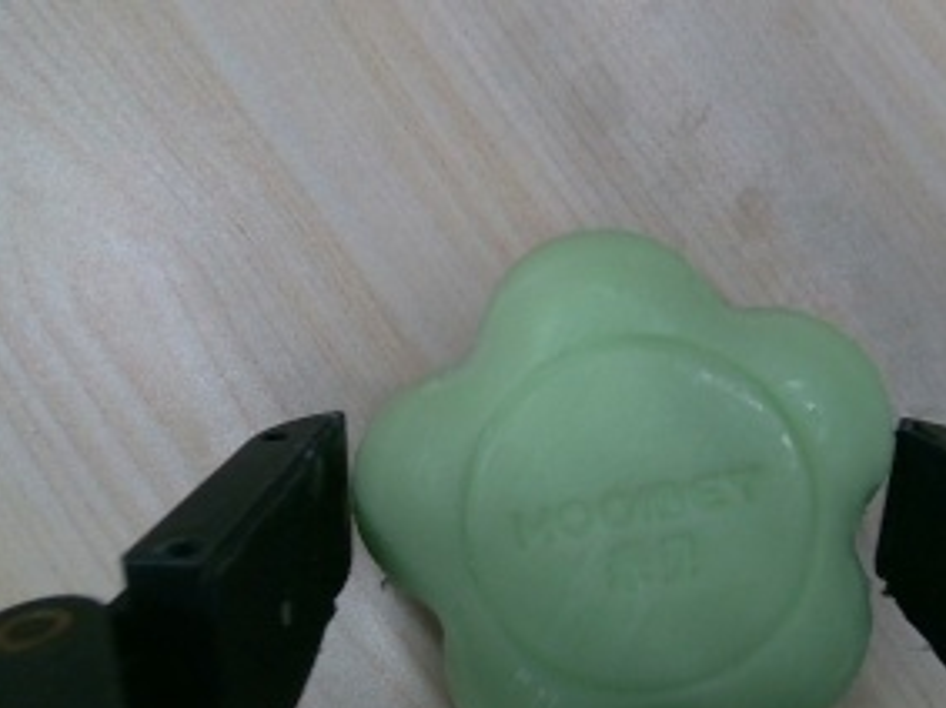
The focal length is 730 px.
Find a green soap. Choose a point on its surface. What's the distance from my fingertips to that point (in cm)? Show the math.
Where the fingertips would meet: pixel (601, 442), depth ≈ 11.2 cm
Green soap: pixel (616, 479), depth ≈ 7.9 cm
Forward = object depth − fingertip depth = 7.9 − 11.2 = -3.3 cm
Right of the fingertips ≈ -0.1 cm
Down from the fingertips ≈ 0.2 cm
Total distance = √(forward² + right² + down²) = √((-3.3)² + (-0.1)² + 0.2²) = 3.3 cm
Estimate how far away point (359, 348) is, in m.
0.11
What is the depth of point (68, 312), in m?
0.11
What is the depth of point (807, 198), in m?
0.12
